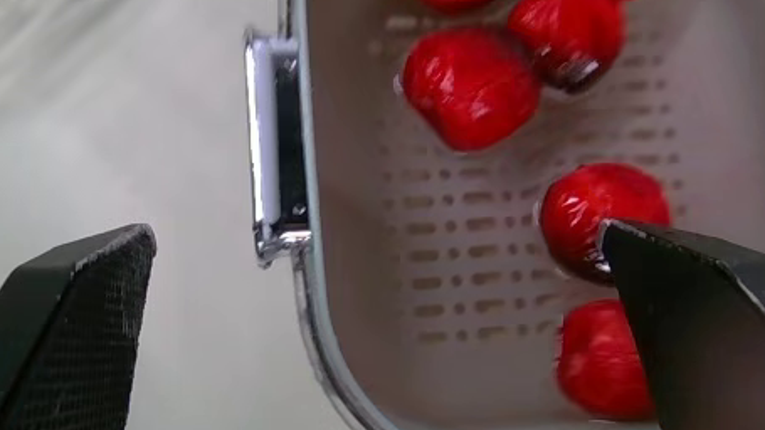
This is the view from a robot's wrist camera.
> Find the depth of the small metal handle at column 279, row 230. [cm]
Approx. 13.2 centimeters
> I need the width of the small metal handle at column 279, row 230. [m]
Approx. 0.011 meters
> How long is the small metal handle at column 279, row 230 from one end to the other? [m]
Approx. 0.044 meters
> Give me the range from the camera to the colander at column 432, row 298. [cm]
Approx. 18.2 centimeters
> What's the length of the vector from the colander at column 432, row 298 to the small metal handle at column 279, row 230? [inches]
Approx. 2.6 inches
